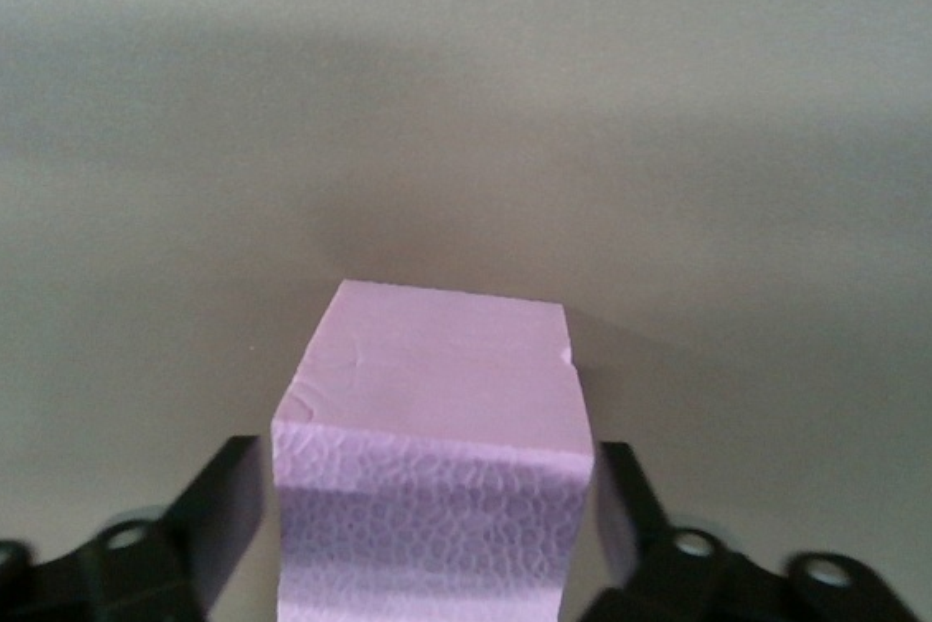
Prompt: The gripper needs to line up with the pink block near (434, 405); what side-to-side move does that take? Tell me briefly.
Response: It comes to 4 millimetres right.

